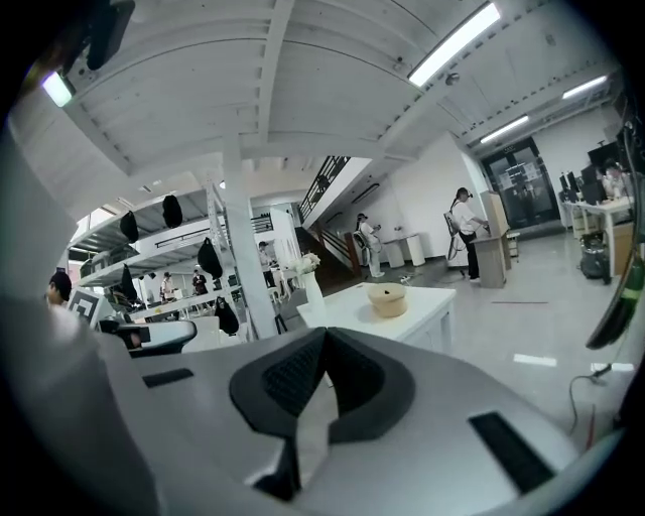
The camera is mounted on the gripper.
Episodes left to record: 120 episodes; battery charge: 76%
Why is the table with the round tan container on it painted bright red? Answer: That table isn't red; it's white.
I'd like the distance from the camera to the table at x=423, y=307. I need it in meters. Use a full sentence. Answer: The distance between the lens and the table at x=423, y=307 is 0.53 m.
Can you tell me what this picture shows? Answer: It shows a wide-angle view from a gripper in a bright, white open workspace, with a white table holding a tan round container and a vase of flowers nearby, a staircase, and several people working in the background.
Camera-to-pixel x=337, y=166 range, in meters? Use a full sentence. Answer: Pixel x=337, y=166 sits 4.01 m from the camera.
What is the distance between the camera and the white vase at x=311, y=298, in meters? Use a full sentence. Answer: The distance from the camera to the white vase at x=311, y=298 is 0.88 m.
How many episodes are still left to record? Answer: There are 120 episodes left to record.
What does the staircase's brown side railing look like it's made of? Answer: It looks like it's made of wood.
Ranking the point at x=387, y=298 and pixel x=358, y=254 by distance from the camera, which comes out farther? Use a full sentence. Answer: When the point at x=387, y=298 and pixel x=358, y=254 are compared by camera distance, the farther is pixel x=358, y=254.
